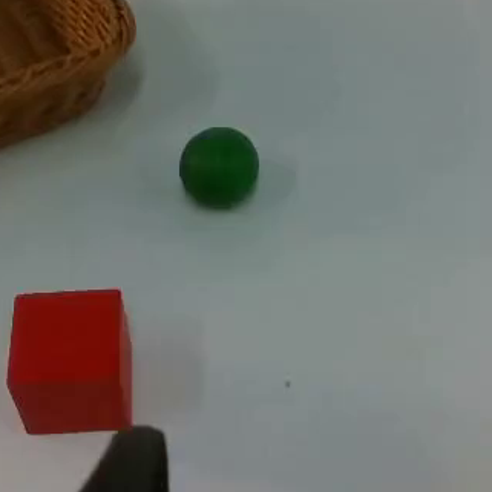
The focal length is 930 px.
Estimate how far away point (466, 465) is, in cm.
41.6
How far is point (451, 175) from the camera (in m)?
0.528
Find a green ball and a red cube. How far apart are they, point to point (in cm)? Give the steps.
Green ball: pixel (218, 163), depth ≈ 49.3 cm
Red cube: pixel (68, 380), depth ≈ 39.7 cm
Gap across the image ≈ 12.0 cm
Depth gap = 49.3 - 39.7 = 9.6 cm
Straight-line distance = sqrt(gap across the image^2 + depth gap^2) = sqrt(12.0^2 + 9.6^2) = 15.4 cm
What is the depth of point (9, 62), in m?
0.591
